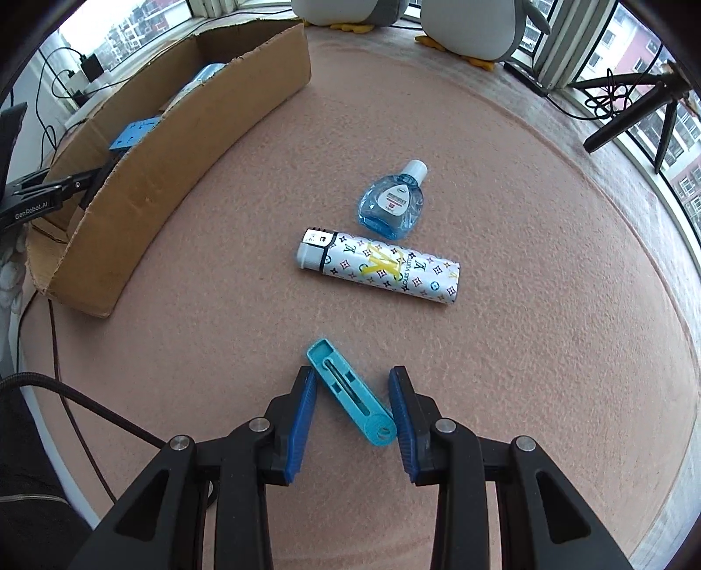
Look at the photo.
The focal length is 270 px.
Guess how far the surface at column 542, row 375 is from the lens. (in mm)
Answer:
About 124 millimeters
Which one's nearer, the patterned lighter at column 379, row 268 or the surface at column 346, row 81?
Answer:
The patterned lighter at column 379, row 268
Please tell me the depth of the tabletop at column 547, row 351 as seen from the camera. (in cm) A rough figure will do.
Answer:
About 13 centimeters
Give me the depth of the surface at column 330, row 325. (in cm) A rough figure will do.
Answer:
About 13 centimeters
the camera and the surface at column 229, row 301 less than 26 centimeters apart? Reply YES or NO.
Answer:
YES
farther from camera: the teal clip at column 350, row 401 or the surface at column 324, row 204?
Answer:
The surface at column 324, row 204
